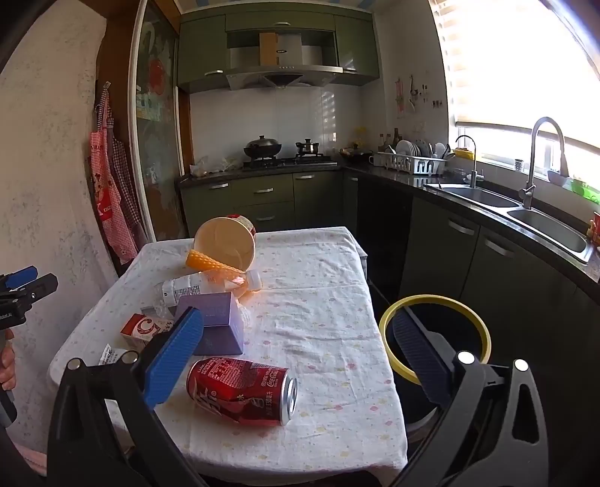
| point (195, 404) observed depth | 20.5 cm |
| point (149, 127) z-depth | 104.7 cm |
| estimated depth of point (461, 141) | 107.3 cm |
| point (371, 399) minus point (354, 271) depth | -25.6 cm |
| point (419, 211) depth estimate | 88.0 cm |
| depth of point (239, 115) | 182.2 cm |
